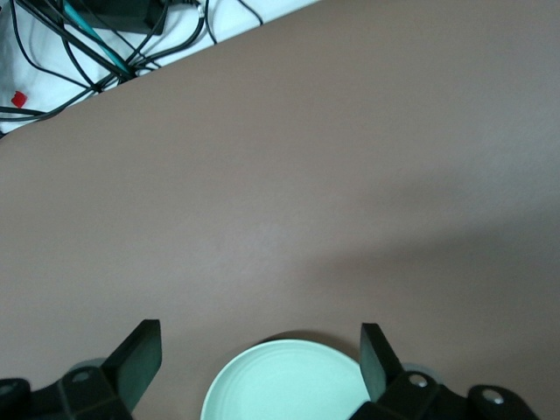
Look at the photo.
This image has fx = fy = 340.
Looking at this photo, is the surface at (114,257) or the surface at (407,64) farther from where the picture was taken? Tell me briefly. I'd go with the surface at (114,257).
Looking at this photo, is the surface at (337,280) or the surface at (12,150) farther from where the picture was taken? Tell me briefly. I'd go with the surface at (12,150).
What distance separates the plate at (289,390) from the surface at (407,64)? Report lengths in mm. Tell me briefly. Estimated: 358mm.
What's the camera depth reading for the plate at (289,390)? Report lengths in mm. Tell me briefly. Looks like 351mm.
